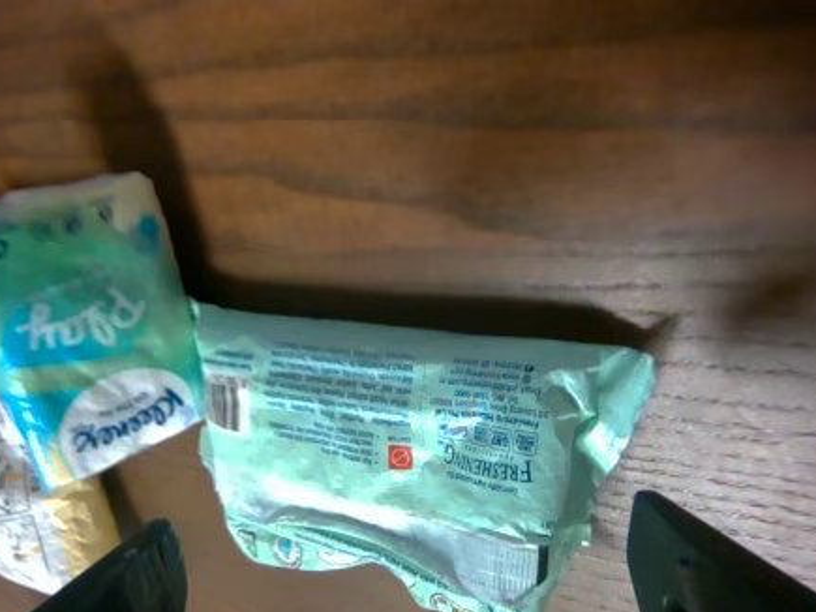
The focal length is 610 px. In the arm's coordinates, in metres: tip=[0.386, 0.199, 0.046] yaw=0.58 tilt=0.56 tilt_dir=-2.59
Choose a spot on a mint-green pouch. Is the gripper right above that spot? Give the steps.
Mint-green pouch: pixel (413, 449)
Where the gripper would land: (470, 463)
Error right in the image ≈ -0.013 m
Error up in the image ≈ -0.002 m
Image right, in the arm's axes = (cos(yaw), sin(yaw)) = (cos(0.58), sin(0.58)) = (0.836, 0.548)
Image up, in the arm's axes = (-sin(yaw), cos(yaw)) = (-0.548, 0.836)
Move = error right * image right + error up * image up = -0.013 * (0.836, 0.548) + (-0.002) * (-0.548, 0.836) = (-0.010, -0.009) m
Goal = tip + move = (0.386, 0.199) + (-0.010, -0.009) = (0.376, 0.190) m
Distance to move = sqrt((-0.010)^2 + (-0.009)^2) = 0.013 m
Lined up (within 0.02 m)? 0.013 < 0.02, so yes
